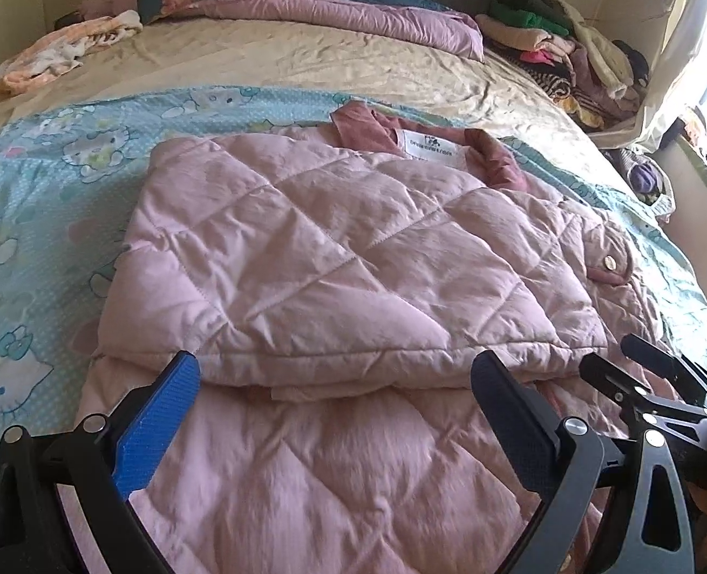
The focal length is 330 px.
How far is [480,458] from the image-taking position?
163 millimetres

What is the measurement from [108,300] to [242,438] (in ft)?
0.339

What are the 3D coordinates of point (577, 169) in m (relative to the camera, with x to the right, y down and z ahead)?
(0.476, -0.234, 0.551)

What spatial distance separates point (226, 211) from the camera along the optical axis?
0.587 feet

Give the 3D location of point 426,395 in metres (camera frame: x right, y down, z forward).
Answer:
(0.043, 0.063, 0.183)

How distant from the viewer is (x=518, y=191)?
250mm

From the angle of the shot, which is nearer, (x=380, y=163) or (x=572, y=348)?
(x=572, y=348)

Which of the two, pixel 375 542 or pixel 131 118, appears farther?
pixel 131 118

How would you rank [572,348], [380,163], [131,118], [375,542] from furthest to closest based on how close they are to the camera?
[131,118], [380,163], [572,348], [375,542]

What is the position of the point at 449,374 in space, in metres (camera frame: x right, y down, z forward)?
(0.046, 0.043, 0.153)

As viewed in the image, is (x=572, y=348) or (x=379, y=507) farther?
(x=572, y=348)

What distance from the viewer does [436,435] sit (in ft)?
0.551

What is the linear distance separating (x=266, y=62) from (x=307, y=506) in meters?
0.654

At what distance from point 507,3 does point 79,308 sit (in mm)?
2046

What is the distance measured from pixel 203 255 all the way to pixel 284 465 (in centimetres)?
11.4

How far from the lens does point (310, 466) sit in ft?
0.473

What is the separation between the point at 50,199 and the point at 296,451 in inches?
12.83

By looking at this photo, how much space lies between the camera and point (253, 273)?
0.530 ft

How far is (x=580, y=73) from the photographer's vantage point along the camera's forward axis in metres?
1.098

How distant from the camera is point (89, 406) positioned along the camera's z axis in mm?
126

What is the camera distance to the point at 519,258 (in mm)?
198

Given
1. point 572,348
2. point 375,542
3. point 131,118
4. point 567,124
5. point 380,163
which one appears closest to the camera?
point 375,542

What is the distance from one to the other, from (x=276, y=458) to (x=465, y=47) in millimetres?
1234
